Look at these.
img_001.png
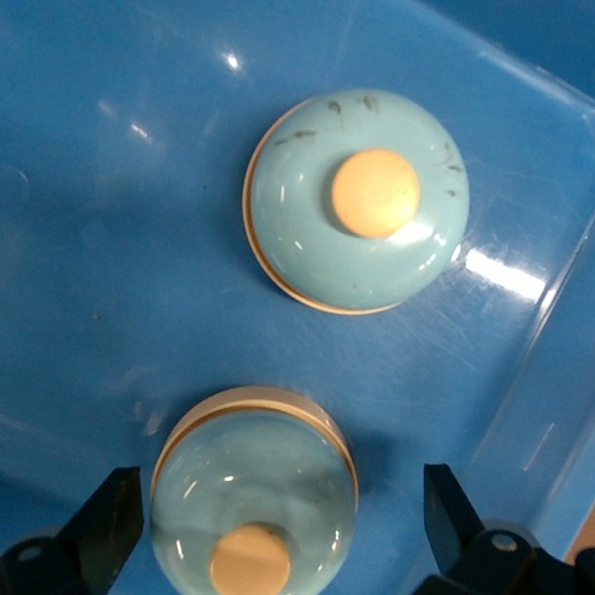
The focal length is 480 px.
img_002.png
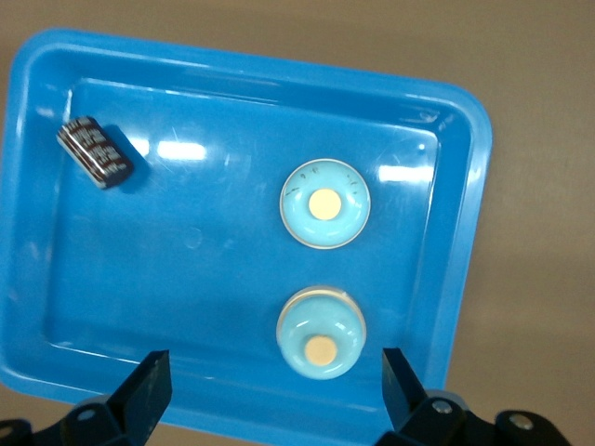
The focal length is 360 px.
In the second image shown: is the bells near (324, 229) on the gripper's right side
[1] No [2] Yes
[2] Yes

